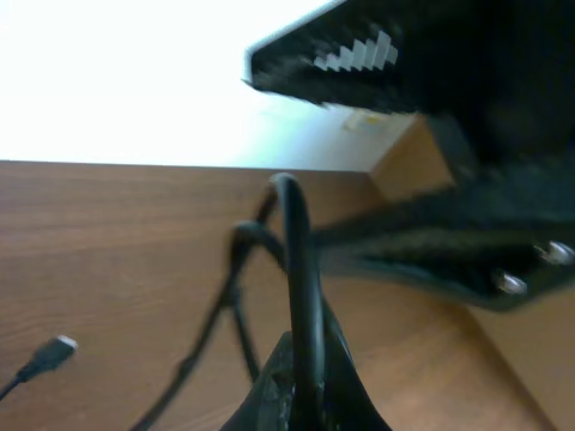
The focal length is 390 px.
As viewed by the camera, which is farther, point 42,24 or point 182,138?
point 182,138

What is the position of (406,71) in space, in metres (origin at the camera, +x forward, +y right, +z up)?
(0.142, 0.045, 0.054)

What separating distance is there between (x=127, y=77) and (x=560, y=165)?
1.744ft

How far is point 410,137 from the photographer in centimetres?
98.5

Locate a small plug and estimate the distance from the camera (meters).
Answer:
(53, 351), 0.408 meters

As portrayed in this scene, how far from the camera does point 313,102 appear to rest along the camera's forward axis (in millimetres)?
147

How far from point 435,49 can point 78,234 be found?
1.625 ft

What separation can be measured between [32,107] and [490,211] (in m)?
0.547

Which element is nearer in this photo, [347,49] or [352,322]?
[347,49]

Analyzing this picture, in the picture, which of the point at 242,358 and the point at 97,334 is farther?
the point at 242,358

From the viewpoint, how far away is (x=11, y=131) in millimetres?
496

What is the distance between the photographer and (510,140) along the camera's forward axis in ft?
0.379

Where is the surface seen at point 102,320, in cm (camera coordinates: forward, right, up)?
(45.3, -20.8, -11.8)

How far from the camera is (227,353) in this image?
501mm

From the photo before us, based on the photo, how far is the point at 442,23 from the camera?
125 millimetres

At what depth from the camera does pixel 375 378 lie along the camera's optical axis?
23.55 inches

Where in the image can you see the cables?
(300, 258)

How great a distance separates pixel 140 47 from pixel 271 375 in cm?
50.5

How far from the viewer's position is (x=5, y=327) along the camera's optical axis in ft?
1.318
